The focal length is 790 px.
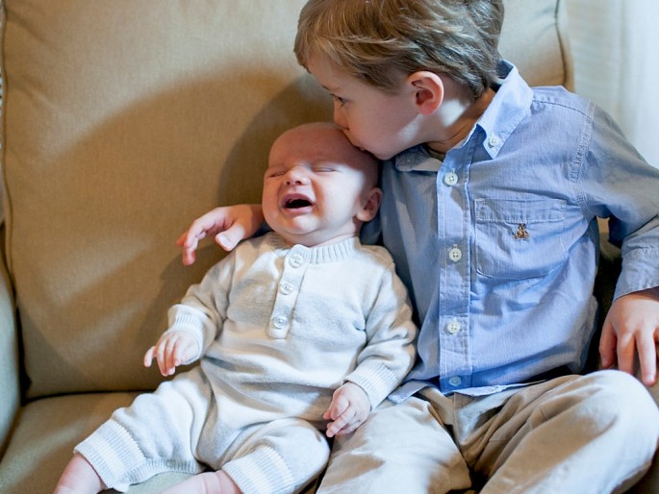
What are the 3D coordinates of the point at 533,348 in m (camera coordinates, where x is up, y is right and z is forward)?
(-0.14, 0.27, 1.06)

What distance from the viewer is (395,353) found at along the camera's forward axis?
1.08 m

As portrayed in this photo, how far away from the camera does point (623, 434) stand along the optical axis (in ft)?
2.78

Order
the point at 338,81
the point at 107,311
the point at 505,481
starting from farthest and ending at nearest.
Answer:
the point at 107,311
the point at 338,81
the point at 505,481

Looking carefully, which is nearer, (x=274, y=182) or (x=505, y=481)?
(x=505, y=481)

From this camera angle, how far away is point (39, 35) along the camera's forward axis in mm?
1211

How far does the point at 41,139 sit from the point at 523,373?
79 centimetres

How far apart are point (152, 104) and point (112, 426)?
476 millimetres

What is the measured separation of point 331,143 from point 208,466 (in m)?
0.47

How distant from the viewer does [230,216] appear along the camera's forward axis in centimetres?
116

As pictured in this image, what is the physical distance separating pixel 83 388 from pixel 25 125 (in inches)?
16.4

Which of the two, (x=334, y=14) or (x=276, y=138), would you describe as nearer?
(x=334, y=14)

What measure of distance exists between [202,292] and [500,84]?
52 centimetres

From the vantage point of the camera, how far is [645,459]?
2.84 ft

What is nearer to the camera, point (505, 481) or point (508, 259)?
point (505, 481)

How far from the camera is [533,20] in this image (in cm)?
121

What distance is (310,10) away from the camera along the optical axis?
1041 millimetres

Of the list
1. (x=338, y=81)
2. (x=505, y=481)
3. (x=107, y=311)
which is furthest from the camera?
(x=107, y=311)

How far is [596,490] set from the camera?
0.84 metres

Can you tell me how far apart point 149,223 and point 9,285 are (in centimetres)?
25

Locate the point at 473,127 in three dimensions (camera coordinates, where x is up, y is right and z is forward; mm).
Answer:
(161, 194, 1055)

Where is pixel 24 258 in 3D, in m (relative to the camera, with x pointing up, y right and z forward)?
(-0.02, -0.47, 1.23)

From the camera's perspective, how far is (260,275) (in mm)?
1114
